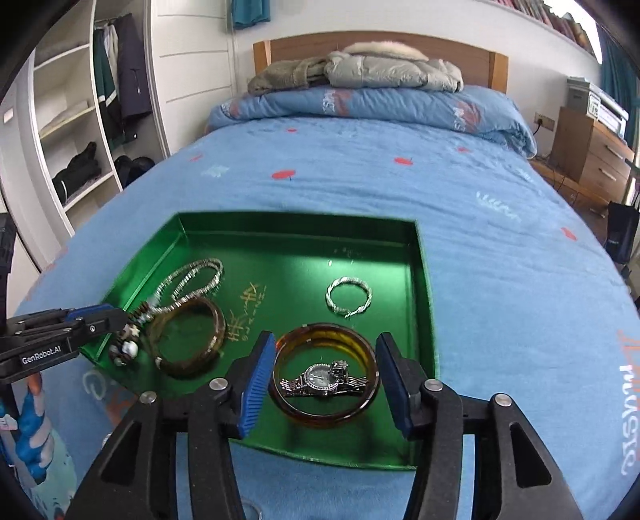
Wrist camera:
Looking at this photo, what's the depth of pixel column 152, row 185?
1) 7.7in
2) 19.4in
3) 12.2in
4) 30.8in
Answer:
2)
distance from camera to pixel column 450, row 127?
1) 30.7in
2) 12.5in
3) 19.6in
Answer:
1)
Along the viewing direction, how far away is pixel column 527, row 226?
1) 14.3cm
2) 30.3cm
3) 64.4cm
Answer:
2)
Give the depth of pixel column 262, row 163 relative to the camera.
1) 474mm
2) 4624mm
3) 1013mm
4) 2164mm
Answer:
1)
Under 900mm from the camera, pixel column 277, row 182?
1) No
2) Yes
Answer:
2)
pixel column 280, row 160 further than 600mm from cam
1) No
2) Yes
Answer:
1)
